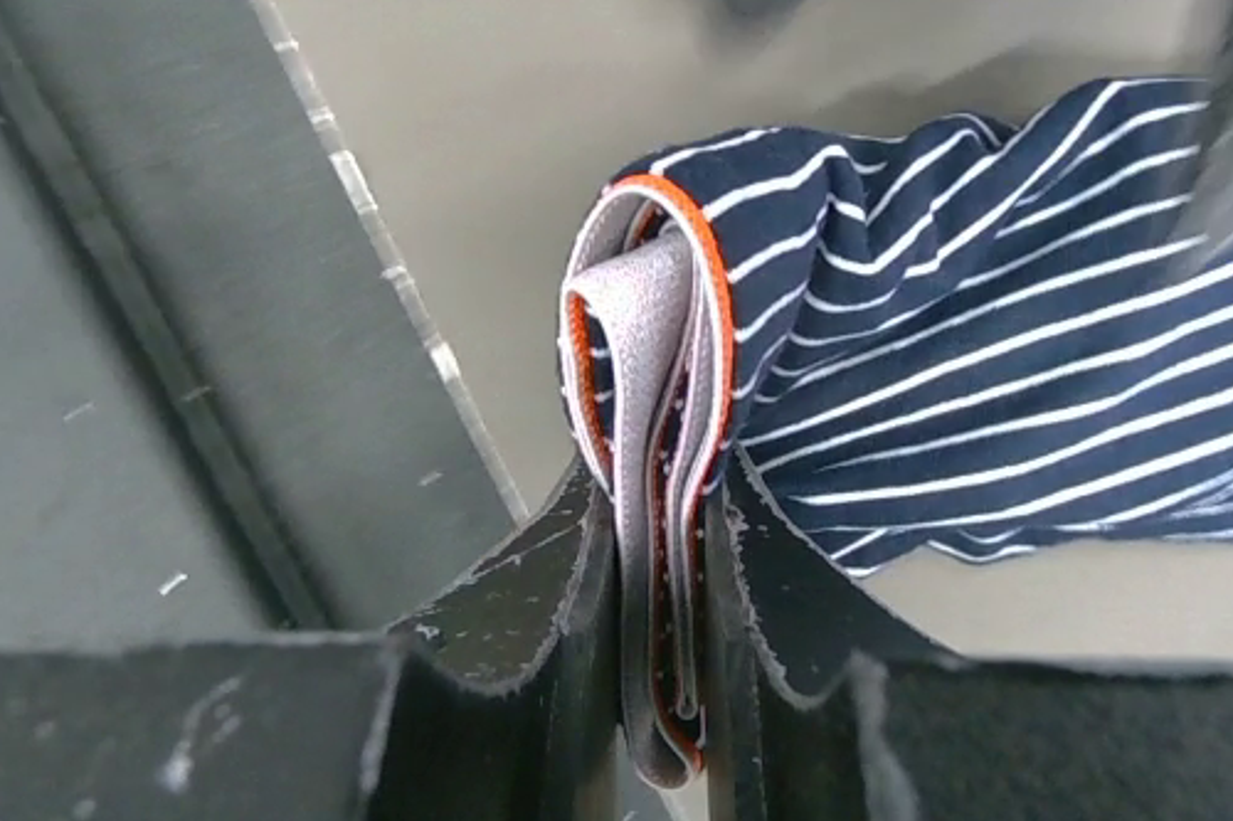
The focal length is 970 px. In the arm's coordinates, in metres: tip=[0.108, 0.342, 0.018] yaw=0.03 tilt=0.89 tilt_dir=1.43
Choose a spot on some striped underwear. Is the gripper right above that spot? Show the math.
Striped underwear: at (943, 329)
Spot straight below the gripper: (658, 450)
Error right in the image ≈ 0.040 m
Error up in the image ≈ 0.020 m
Image right, in the arm's axes = (cos(yaw), sin(yaw)) = (cos(0.03), sin(0.03)) = (1.000, 0.030)
Image up, in the arm's axes = (-sin(yaw), cos(yaw)) = (-0.030, 1.000)
Move = error right · image right + error up · image up = 0.040 · (1.000, 0.030) + 0.020 · (-0.030, 1.000) = (0.039, 0.021) m
Target = tip + move = (0.108, 0.342) + (0.039, 0.021) = (0.147, 0.363) m
Distance to move = √(0.039² + 0.021²) = 0.044 m
Lined up (within 0.02 m)? 0.044 ≥ 0.02, so no
